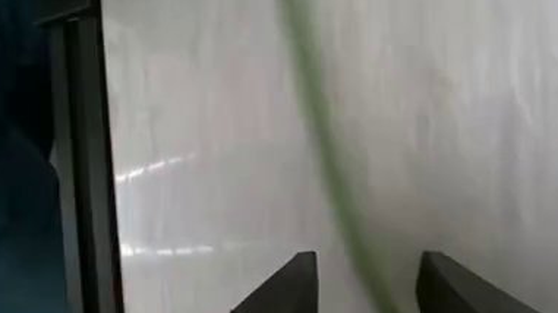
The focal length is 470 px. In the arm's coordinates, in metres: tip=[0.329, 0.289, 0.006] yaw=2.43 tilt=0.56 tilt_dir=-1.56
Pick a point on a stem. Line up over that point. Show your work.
Stem: pixel (336, 192)
Spot straight below the gripper: (371, 273)
Gap right in the image ≈ -0.009 m
Gap up in the image ≈ 0.019 m
Image right, in the arm's axes = (cos(yaw), sin(yaw)) = (cos(2.43), sin(2.43)) = (-0.757, 0.653)
Image up, in the arm's axes = (-sin(yaw), cos(yaw)) = (-0.653, -0.757)
Move = gap right × image right + gap up × image up = -0.009 × (-0.757, 0.653) + 0.019 × (-0.653, -0.757) = (-0.006, -0.020) m
Goal = tip + move = (0.329, 0.289) + (-0.006, -0.020) = (0.323, 0.269) m
Distance to move = √((-0.006)² + (-0.020)²) = 0.021 m
Lined up to begin with (within 0.02 m)? 0.021 ≥ 0.02, so no
